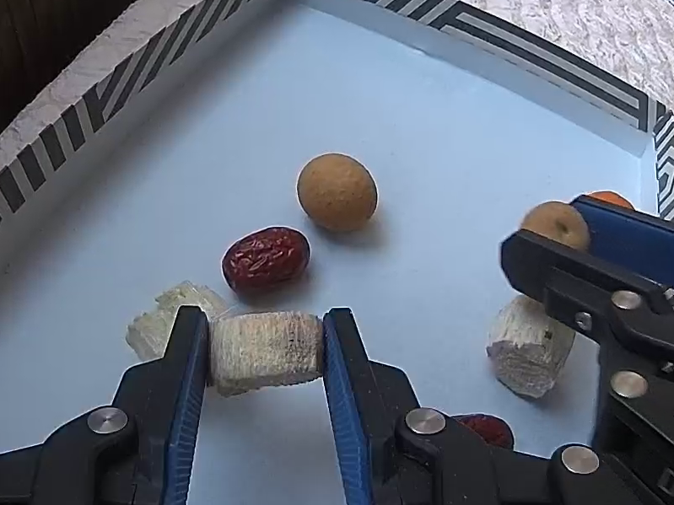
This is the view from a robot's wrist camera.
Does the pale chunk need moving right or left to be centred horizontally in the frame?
left
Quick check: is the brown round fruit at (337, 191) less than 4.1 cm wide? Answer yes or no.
Yes.
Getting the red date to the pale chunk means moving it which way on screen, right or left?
right
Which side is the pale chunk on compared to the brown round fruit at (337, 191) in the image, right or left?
right
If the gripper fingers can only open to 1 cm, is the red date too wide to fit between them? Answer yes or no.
Yes.
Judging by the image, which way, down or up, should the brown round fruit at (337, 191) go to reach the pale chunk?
down
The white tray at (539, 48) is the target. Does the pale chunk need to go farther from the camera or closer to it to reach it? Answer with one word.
farther
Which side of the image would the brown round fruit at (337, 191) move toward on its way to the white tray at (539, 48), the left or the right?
right
